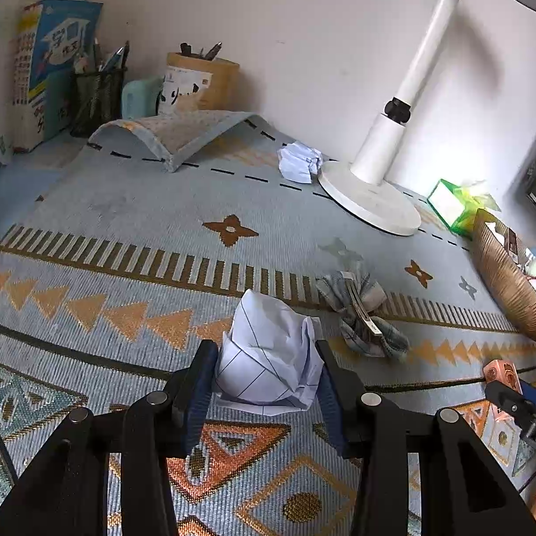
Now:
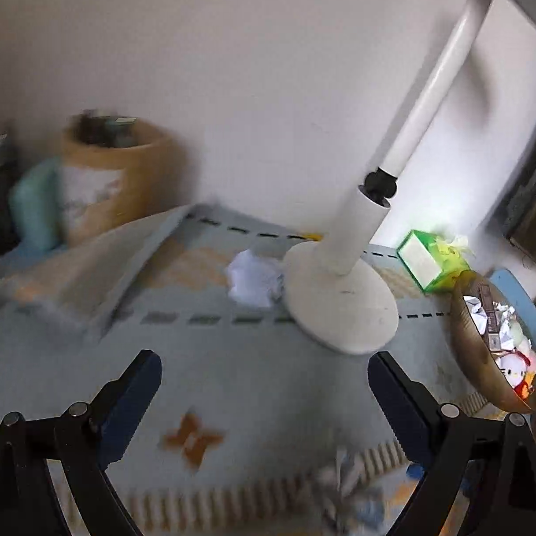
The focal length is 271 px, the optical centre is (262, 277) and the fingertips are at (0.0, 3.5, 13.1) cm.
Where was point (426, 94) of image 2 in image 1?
[425, 42]
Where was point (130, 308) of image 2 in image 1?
[198, 164]
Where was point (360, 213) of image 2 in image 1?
[382, 129]
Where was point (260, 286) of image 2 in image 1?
[303, 161]
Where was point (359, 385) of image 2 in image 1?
[381, 247]
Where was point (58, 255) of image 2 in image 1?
[155, 117]
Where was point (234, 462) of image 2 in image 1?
[262, 252]
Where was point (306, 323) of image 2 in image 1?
[337, 195]
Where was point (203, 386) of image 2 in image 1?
[247, 207]
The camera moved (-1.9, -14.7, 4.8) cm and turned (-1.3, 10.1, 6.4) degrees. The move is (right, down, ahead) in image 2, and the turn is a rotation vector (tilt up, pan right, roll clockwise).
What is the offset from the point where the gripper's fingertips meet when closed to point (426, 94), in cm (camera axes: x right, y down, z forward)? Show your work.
Same point in image 1: (425, 42)
Lens distortion: too large to triangulate
Estimated depth: about 16.7 cm
Right of the camera: about 14.7 cm
Down from the camera: about -16.3 cm
From the fingertips = (right, down, depth) - fingertips = (14.7, -16.3, 16.7) - (0.0, 3.5, 13.1) = (14.7, -19.8, 3.6) cm
Would the fingertips close on that exact spot? no
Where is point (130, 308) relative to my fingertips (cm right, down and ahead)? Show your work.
Same point in image 1: (198, 164)
Lens distortion: too large to triangulate
Estimated depth: about 20.9 cm
Right of the camera: about -11.2 cm
Down from the camera: about 2.6 cm
From the fingertips = (right, down, depth) - fingertips = (-11.2, 2.6, 20.9) - (0.0, 3.5, 13.1) = (-11.2, -0.9, 7.8) cm
Would the fingertips close on that exact spot? no
